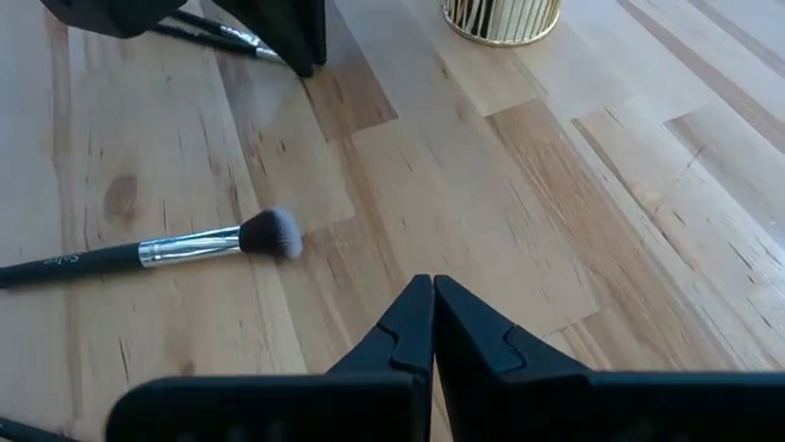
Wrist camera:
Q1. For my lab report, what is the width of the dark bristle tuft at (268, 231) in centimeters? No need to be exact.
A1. 3 centimeters.

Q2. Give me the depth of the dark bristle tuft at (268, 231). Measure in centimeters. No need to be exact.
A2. 18 centimeters.

